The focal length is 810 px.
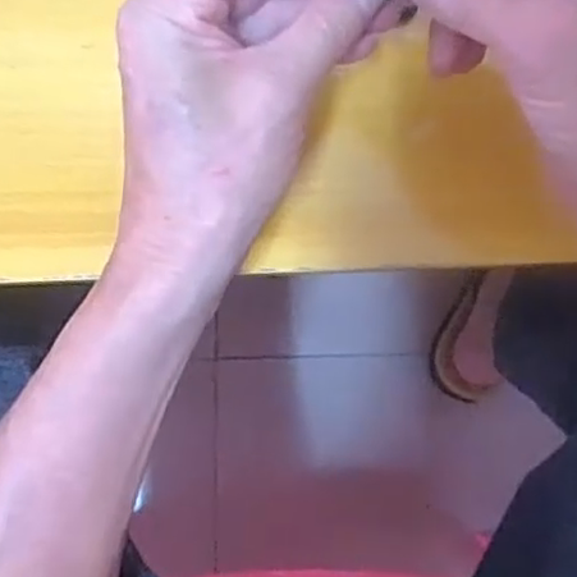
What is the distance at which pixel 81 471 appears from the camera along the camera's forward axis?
0.916ft

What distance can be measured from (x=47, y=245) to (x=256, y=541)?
571 millimetres

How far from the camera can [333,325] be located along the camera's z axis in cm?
84.5

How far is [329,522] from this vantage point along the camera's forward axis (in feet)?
2.775

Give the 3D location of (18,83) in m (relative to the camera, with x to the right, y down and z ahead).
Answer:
(-0.114, -0.087, 0.341)

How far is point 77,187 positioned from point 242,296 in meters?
0.499

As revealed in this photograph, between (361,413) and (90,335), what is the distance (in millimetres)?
603

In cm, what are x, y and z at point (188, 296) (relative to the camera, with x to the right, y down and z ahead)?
(-3.3, 0.2, 27.3)

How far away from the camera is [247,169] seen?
0.263m

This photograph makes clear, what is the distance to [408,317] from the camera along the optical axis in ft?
2.743

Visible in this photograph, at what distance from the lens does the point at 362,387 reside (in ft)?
2.788

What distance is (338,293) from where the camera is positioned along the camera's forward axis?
84.1 cm

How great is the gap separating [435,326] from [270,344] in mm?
171

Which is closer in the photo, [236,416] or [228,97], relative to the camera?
[228,97]

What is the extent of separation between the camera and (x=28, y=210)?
0.339 metres

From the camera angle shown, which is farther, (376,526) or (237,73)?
(376,526)

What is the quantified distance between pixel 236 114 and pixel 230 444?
0.621 m

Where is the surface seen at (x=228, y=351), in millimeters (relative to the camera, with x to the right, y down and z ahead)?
(-61, 63, 840)

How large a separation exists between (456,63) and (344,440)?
1.987ft

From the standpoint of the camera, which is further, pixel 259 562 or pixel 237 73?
pixel 259 562

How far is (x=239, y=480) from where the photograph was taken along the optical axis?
841mm
